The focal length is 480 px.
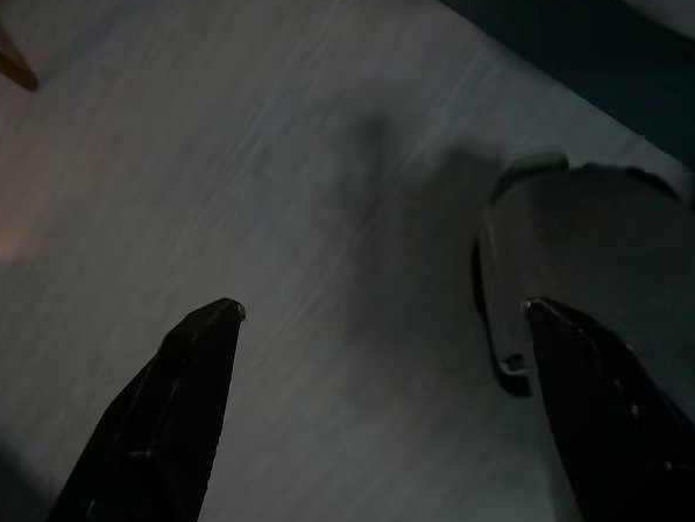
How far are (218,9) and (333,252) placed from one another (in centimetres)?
31.0

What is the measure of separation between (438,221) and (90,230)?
1.500 feet

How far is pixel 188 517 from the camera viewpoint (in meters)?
0.077

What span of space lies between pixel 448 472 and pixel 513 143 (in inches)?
15.68

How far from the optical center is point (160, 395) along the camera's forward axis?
7.4 cm

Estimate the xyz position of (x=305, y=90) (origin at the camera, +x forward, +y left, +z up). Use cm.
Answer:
(53.6, 4.7, 19.3)

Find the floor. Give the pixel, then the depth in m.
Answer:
(267, 196), 0.566 m

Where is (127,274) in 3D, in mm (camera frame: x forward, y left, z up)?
(636, 296, -18)

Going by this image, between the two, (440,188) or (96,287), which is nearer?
(440,188)

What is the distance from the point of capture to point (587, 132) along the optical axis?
1.639ft

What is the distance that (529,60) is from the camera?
0.521 m

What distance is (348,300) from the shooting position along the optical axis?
57.8 centimetres

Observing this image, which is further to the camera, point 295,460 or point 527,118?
point 295,460

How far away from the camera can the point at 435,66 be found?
1.660 feet

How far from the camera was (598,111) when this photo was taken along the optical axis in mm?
490

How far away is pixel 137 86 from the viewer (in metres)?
0.581

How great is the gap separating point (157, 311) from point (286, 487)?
0.966 feet
